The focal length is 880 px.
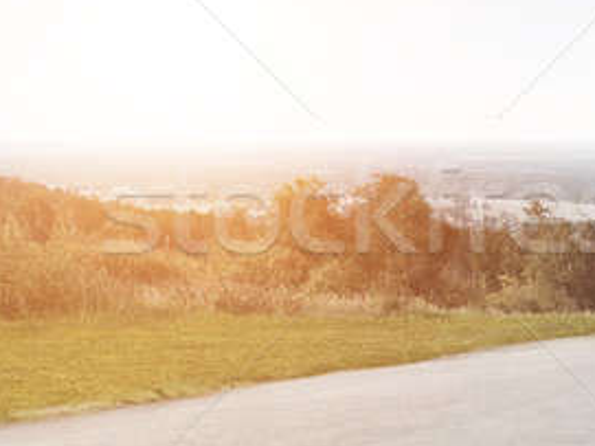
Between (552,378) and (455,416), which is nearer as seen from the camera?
(455,416)

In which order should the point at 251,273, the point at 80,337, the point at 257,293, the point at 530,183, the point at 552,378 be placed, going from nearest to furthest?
1. the point at 552,378
2. the point at 80,337
3. the point at 257,293
4. the point at 251,273
5. the point at 530,183

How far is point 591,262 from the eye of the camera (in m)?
21.7

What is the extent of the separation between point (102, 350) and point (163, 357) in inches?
36.6

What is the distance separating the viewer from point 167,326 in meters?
13.8

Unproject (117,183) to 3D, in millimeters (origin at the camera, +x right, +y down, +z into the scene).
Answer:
(-5182, -1156, 26547)

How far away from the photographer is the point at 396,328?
14.4m

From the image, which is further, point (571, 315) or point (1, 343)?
point (571, 315)

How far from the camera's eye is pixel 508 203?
23.4m

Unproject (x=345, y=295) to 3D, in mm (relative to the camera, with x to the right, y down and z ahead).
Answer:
(1008, 1491, 18166)

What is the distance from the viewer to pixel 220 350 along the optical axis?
39.1 feet

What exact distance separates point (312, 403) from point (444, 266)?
1194 cm

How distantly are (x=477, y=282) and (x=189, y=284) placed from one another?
7078mm

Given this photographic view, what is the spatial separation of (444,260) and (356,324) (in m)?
6.54

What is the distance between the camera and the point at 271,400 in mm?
9338

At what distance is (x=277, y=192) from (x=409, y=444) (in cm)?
1313

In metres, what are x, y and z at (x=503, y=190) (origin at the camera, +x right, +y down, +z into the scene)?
(6.17, -0.98, 25.86)

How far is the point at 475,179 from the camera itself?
2633cm

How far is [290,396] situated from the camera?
9556 mm

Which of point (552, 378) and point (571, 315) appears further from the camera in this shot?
point (571, 315)

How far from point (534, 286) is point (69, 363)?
11.9 m

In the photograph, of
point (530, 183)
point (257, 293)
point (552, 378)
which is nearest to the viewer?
point (552, 378)

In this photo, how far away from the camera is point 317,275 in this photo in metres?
19.0
